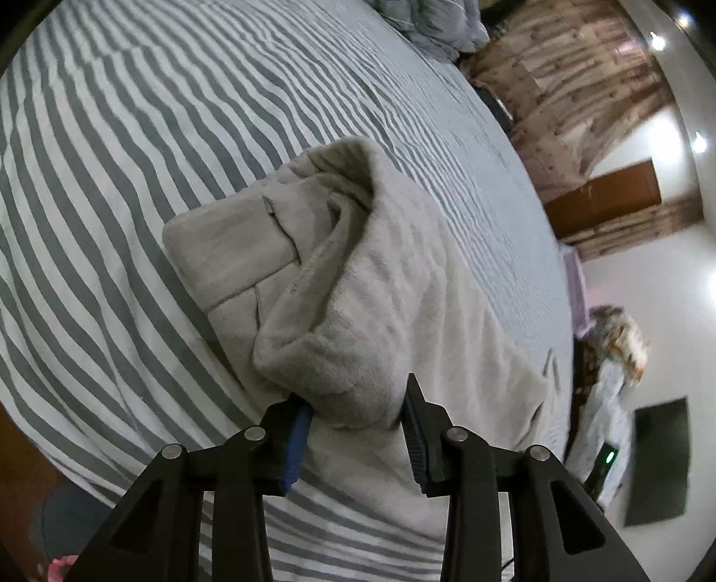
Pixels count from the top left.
Which is nearer in depth, the spot at (x=440, y=163) or the spot at (x=386, y=497)?
Answer: The spot at (x=386, y=497) is closest.
How far into the scene is the spot at (x=163, y=417), counting from the camera?
Answer: I'd say 10.4 cm.
Which is nearer to the camera, would you say: the spot at (x=542, y=121) or the spot at (x=316, y=500)?
Answer: The spot at (x=316, y=500), it seems.
